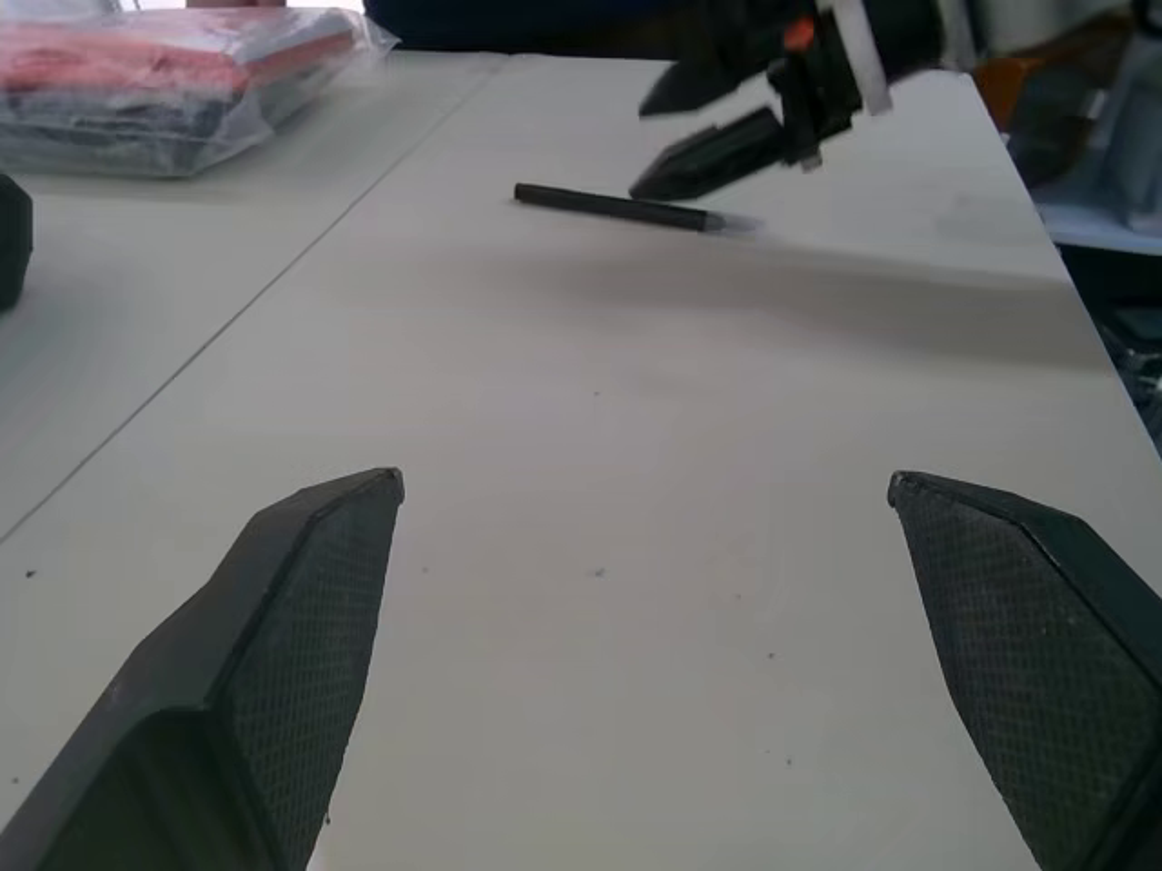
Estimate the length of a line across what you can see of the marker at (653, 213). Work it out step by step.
Actual size ≈ 13.6 cm
Edges: (514, 191), (747, 228)
Size in the image = √((747 − 514)² + (228 − 191)²) = 236 px
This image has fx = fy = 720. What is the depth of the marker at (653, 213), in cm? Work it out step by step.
Depth = focal length × actual size ÷ size in the image = 720 × 13.6 ÷ 236 = 41.5 cm
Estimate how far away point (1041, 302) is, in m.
0.34
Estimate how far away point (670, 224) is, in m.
0.40
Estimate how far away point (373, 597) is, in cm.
9.2
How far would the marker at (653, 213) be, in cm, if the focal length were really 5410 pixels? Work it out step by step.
Depth = focal length × actual size ÷ size in the image = 5410 × 13.6 ÷ 236 = 311.8 cm
